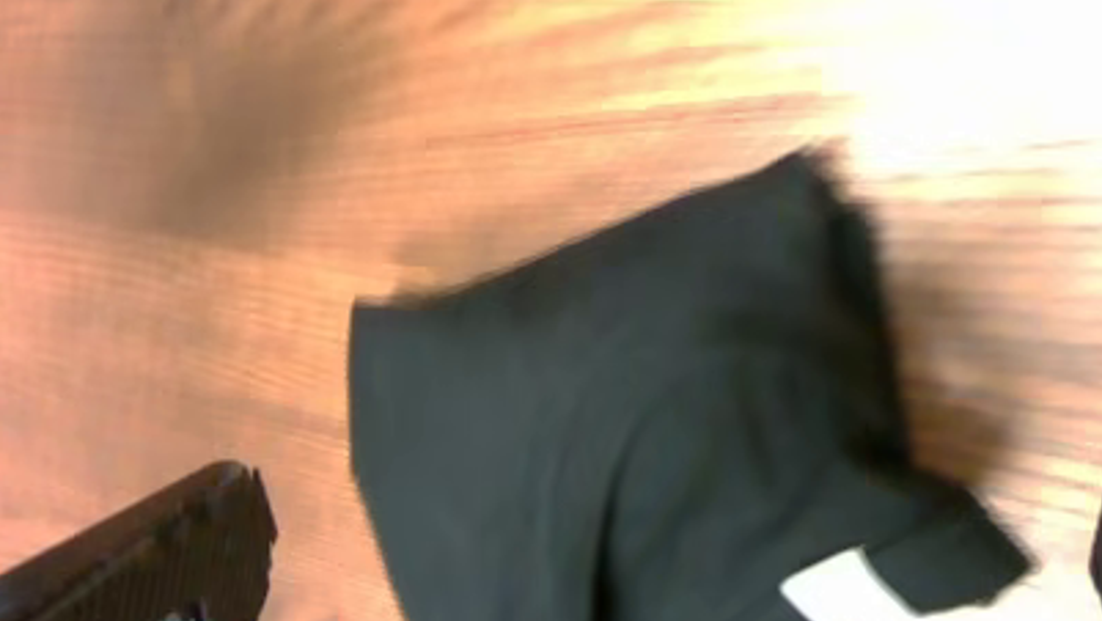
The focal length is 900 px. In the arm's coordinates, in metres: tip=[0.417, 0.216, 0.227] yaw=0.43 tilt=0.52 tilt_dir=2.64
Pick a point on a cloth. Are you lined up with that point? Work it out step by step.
Cloth: pixel (630, 438)
Spot straight below the gripper: (896, 272)
Error right in the picture ≈ -0.080 m
Error up in the picture ≈ -0.052 m
Picture right, in the arm's axes = (cos(yaw), sin(yaw)) = (cos(0.43), sin(0.43)) = (0.909, 0.417)
Picture up, in the arm's axes = (-sin(yaw), cos(yaw)) = (-0.417, 0.909)
Move = error right · picture right + error up · picture up = -0.080 · (0.909, 0.417) + (-0.052) · (-0.417, 0.909) = (-0.051, -0.081) m
Goal = tip + move = (0.417, 0.216) + (-0.051, -0.081) = (0.366, 0.135) m
Length of the move = √((-0.051)² + (-0.081)²) = 0.096 m
Lined up (within 0.02 m)? 0.096 ≥ 0.02, so no
